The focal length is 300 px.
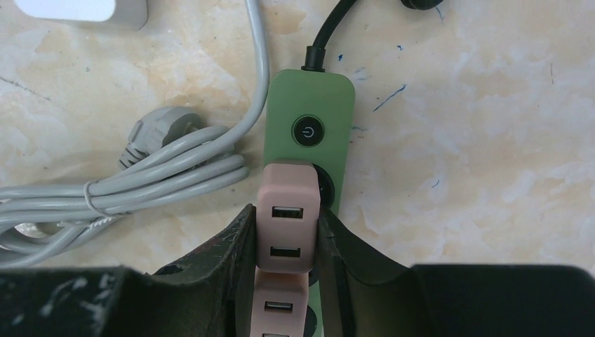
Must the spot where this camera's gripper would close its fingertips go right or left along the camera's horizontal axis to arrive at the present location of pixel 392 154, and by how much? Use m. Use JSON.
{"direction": "right", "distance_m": 0.065}

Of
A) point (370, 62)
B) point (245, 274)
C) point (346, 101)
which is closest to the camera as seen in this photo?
point (245, 274)

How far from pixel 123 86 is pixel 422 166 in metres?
0.193

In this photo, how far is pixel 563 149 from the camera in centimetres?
19.6

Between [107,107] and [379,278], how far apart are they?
0.190m

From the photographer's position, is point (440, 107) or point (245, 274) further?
point (440, 107)

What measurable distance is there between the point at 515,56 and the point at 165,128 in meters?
0.208

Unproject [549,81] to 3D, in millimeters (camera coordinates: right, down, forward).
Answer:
(155, -55, 185)

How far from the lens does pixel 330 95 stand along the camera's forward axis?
156 millimetres

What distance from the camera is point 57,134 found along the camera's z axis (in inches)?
7.41

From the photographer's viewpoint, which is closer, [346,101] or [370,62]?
[346,101]

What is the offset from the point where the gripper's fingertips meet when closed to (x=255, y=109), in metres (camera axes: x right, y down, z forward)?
(-0.020, -0.055, 0.024)

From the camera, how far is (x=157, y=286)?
0.041 meters

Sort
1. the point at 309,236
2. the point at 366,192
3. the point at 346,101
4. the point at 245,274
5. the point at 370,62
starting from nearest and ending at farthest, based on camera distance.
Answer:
the point at 245,274 → the point at 309,236 → the point at 346,101 → the point at 370,62 → the point at 366,192

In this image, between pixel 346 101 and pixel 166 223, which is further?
pixel 166 223

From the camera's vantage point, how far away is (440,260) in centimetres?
21.8

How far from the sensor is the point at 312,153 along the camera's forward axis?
16.4 cm

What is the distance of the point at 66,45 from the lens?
17.4cm

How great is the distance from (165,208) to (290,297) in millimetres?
115

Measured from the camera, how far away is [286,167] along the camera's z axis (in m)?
0.145

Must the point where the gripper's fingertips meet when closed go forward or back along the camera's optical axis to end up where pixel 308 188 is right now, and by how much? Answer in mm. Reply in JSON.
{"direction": "back", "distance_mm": 27}

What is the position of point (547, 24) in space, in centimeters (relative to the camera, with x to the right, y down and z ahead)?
(14.6, -8.5, 17.6)

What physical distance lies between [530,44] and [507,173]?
0.080 meters

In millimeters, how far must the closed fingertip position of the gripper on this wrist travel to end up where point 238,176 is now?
42

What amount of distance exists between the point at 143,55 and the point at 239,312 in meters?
0.156

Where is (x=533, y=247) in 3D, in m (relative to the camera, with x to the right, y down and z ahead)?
(0.170, 0.055, 0.216)

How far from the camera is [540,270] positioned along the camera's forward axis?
0.112 feet
